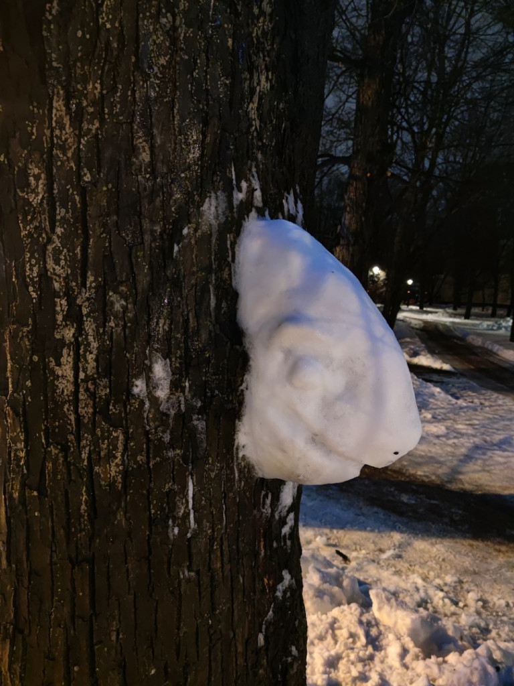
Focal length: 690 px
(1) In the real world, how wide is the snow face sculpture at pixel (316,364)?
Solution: 193 mm
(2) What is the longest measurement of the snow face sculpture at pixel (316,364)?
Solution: 340 mm
